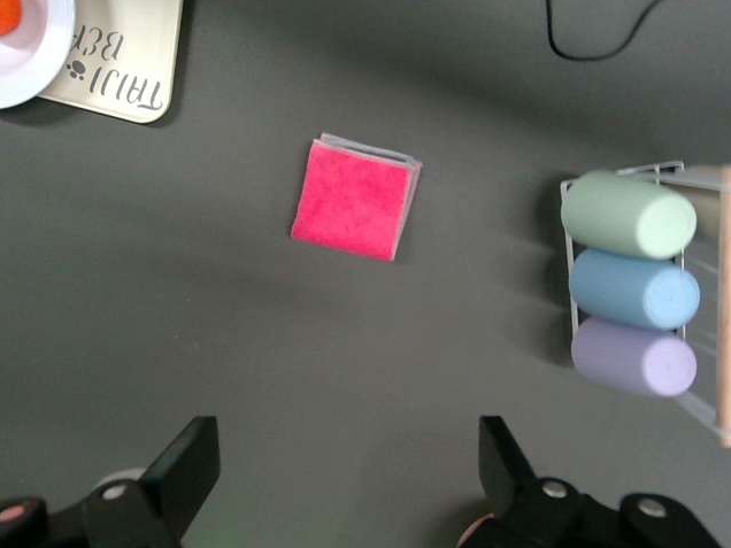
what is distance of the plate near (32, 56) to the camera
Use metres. Its depth is about 0.482 metres.
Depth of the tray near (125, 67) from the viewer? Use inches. Maybe 19.0 inches.
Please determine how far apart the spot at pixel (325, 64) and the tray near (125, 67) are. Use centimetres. Around 21.8 centimetres, point to point.
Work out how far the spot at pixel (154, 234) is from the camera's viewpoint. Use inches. It's roughly 20.8 inches from the lens.
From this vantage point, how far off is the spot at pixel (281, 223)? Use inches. It's about 20.6 inches away.
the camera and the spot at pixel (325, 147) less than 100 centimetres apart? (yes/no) Yes.
